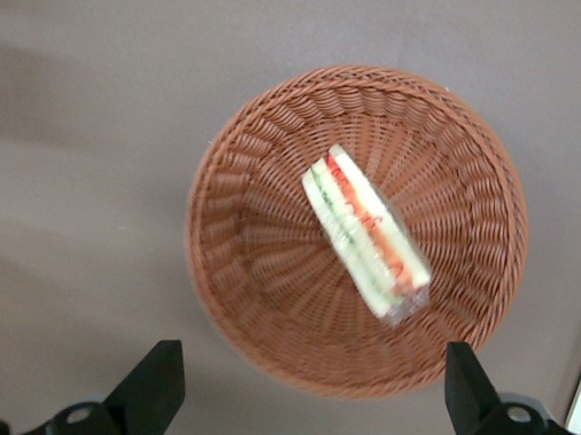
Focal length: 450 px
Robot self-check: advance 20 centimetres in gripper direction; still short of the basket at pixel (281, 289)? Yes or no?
yes

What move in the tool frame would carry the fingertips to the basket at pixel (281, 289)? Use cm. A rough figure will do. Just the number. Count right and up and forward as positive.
[-5, -7, 26]

